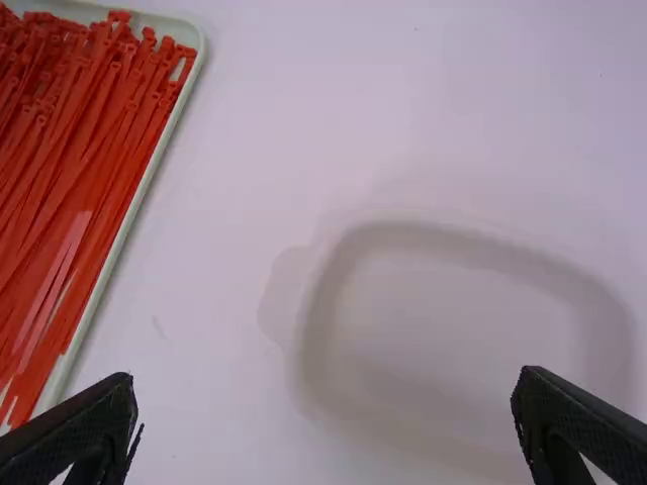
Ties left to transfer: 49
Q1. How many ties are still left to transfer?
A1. 49 ties

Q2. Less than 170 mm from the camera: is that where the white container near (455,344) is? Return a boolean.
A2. false

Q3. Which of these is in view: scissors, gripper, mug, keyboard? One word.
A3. Gripper

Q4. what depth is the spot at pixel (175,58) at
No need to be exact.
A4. around 340 mm

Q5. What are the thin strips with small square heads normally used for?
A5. They're normally used to bundle and fasten cables or other items together.

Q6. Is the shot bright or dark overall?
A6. Bright, slightly soft

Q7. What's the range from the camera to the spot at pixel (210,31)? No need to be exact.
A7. around 352 mm

